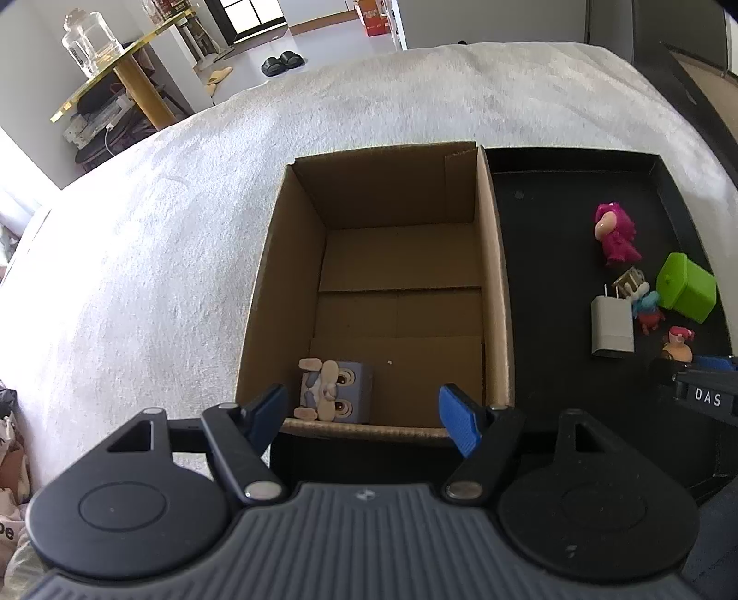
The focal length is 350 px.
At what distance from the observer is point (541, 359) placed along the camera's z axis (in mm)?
239

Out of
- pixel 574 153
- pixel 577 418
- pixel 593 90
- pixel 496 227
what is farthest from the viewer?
pixel 593 90

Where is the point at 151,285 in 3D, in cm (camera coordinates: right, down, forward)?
(-27.6, -3.1, 38.5)

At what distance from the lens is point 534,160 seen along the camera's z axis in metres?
0.299

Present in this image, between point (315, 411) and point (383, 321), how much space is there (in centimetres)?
9.5

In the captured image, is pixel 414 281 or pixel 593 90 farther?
pixel 593 90

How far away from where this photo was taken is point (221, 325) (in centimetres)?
32.3

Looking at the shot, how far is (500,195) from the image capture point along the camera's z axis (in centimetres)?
30.8

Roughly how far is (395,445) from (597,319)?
187 millimetres

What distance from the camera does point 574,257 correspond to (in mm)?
264

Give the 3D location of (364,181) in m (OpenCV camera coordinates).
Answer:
(0.000, -0.103, 0.261)

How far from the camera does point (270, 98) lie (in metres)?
0.548

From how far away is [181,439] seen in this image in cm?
8.5

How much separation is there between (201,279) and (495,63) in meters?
0.574

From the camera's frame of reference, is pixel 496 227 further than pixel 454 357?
No

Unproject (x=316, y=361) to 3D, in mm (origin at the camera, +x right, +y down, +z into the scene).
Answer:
(-32, 34, 229)

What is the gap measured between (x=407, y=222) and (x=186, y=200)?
0.356m

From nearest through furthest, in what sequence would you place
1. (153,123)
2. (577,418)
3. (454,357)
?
(577,418)
(454,357)
(153,123)

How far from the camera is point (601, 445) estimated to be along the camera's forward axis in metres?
0.070

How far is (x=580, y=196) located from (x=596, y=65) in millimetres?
392

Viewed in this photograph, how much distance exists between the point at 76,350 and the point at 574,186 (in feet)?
2.275

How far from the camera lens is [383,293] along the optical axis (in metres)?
0.288
